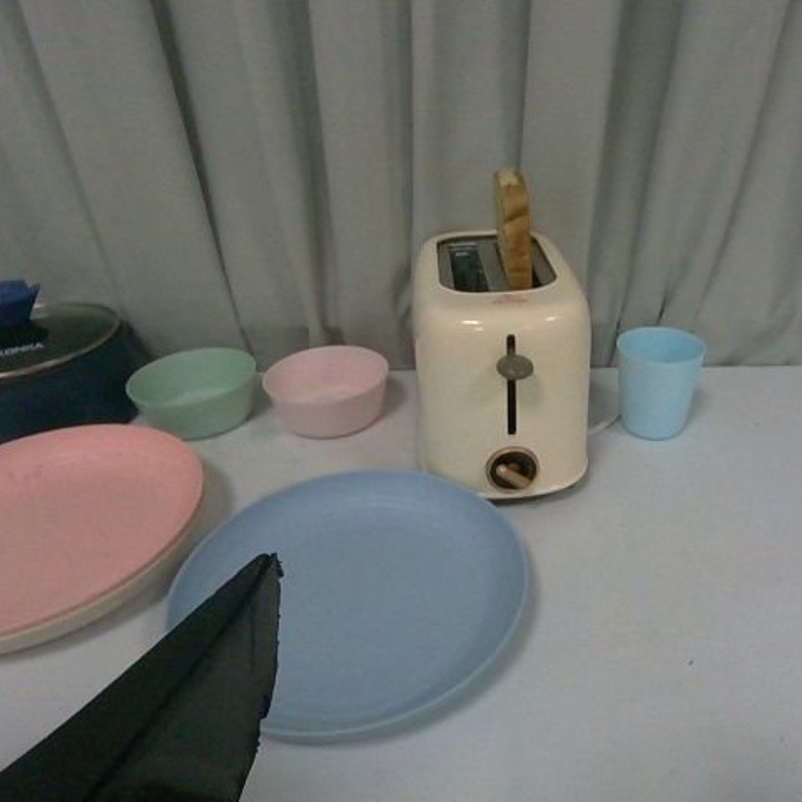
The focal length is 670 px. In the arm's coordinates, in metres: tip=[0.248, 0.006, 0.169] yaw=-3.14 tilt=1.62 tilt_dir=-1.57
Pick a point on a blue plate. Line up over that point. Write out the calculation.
Blue plate: at (373, 590)
Spot straight below the gripper: below the picture
Offset right in the picture ≈ -0.082 m
Offset up in the picture ≈ 0.259 m
Picture right, in the arm's axes = (cos(yaw), sin(yaw)) = (cos(-3.14), sin(-3.14)) = (-1.000, -0.002)
Picture up, in the arm's axes = (-sin(yaw), cos(yaw)) = (0.002, -1.000)
Move = offset right × picture right + offset up × picture up = -0.082 × (-1.000, -0.002) + 0.259 × (0.002, -1.000) = (0.083, -0.259) m
Goal = tip + move = (0.248, 0.006) + (0.083, -0.259) = (0.331, -0.253) m
Length of the move = √(0.083² + (-0.259)²) = 0.272 m
Already lined up (within 0.02 m)? 0.272 ≥ 0.02, so no
